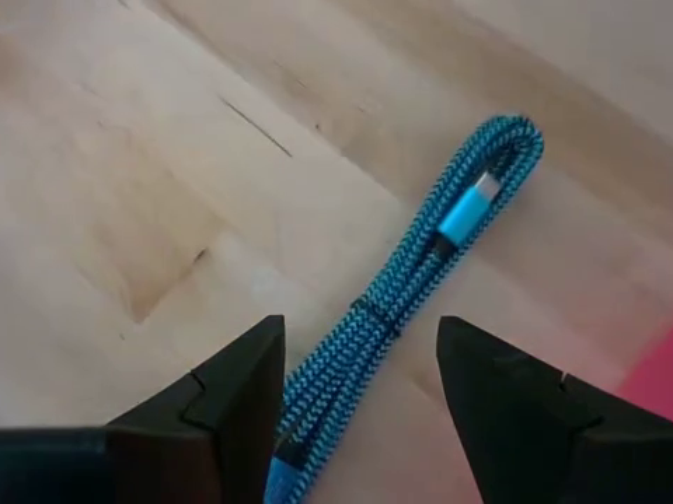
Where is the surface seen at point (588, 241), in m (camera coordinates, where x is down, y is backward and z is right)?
(-0.004, -0.158, 0.086)

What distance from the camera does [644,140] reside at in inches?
6.52

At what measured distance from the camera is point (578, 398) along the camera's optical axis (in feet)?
0.22

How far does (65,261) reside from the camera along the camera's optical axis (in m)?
0.15

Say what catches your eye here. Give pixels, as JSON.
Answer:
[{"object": "teal braided cable", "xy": [417, 266]}]

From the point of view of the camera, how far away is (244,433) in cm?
6.9

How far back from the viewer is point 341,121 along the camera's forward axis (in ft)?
0.53

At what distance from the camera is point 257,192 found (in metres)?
0.16

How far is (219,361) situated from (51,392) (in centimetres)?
10.0

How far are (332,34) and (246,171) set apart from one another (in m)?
0.06

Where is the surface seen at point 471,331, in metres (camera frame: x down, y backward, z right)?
(0.017, -0.096, 0.028)

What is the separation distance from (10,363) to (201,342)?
0.206 feet

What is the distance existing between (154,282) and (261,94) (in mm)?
76

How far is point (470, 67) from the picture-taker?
16.8 centimetres

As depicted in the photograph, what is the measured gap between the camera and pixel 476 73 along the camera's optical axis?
0.17 m
